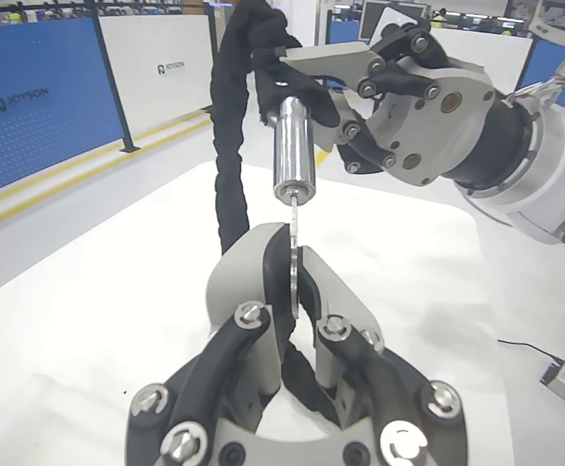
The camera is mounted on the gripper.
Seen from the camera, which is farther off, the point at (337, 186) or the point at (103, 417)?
point at (337, 186)

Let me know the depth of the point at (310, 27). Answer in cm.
385.0

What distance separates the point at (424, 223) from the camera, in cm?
51.2

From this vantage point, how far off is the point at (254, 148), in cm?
280.5

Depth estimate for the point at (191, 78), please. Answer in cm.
317.8

